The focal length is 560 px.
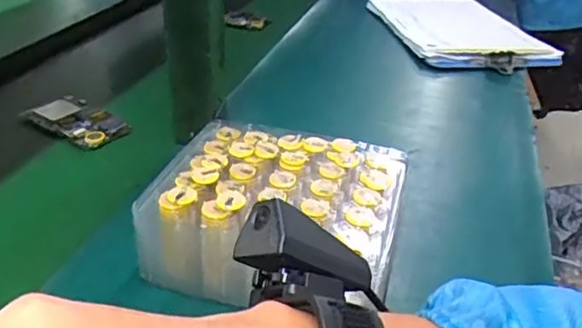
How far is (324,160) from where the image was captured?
0.435 meters

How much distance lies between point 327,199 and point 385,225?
0.143 feet

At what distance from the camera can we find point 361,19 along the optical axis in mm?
955

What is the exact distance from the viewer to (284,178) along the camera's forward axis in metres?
0.410

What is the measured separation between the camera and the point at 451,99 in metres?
0.691

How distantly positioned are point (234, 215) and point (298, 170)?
69 mm

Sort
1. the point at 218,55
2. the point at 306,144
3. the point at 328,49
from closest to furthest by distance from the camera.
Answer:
the point at 306,144
the point at 218,55
the point at 328,49

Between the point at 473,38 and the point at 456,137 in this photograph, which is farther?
the point at 473,38

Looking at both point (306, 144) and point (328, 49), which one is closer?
point (306, 144)

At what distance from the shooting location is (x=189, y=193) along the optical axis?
38.4 centimetres

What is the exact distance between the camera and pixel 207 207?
1.236 feet

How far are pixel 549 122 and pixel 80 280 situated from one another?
7.209 ft

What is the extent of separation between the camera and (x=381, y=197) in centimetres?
39.5

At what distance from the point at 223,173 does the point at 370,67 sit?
0.438m

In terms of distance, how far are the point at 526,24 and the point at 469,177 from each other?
1.430 metres

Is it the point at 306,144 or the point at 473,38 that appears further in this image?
the point at 473,38

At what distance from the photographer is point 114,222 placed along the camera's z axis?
439 mm

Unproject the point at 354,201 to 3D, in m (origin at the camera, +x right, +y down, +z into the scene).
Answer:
(0.045, 0.026, 0.396)

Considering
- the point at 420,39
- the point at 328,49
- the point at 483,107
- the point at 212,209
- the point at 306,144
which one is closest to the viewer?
the point at 212,209

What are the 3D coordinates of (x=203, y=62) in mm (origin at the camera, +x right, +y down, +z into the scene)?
(-76, -87, 488)

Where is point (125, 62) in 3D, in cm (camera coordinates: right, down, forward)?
(-26.0, -15.9, 88.7)

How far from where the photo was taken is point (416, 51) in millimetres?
814

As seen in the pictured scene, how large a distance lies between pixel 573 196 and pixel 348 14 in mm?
448
